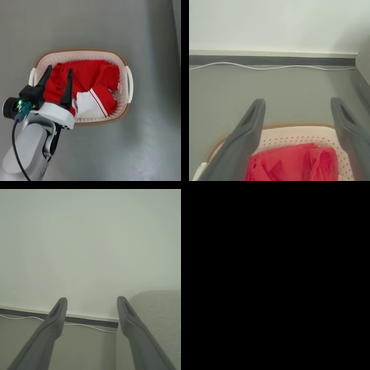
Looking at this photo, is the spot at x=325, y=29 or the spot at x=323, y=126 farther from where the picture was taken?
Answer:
spot at x=325, y=29
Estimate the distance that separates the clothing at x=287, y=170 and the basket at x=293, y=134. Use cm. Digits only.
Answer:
7.6
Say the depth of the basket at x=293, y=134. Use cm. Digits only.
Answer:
35.7
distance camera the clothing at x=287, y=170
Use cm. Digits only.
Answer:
33.7
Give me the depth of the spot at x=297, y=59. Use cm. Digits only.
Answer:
70.5
